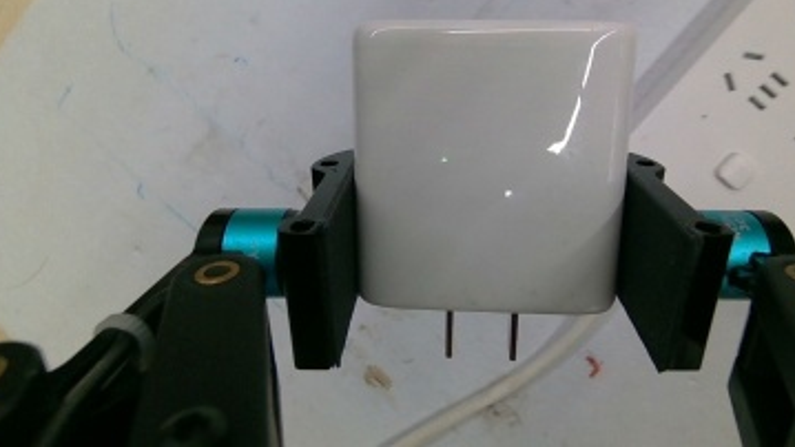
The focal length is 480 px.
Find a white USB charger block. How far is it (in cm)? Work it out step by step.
Location: (492, 98)
Edge pixels: (493, 23), (493, 310)
Size in pixels = 310 - 23 = 287 px
Actual size ~ 5.4 cm
Depth = focal length * actual size / size in pixels = 480 * 5.4 / 287 = 9.0 cm
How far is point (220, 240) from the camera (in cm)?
8.5
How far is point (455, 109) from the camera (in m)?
0.087
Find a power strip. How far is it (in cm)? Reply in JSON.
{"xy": [776, 131], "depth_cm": 19.9}
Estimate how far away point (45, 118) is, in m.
0.268
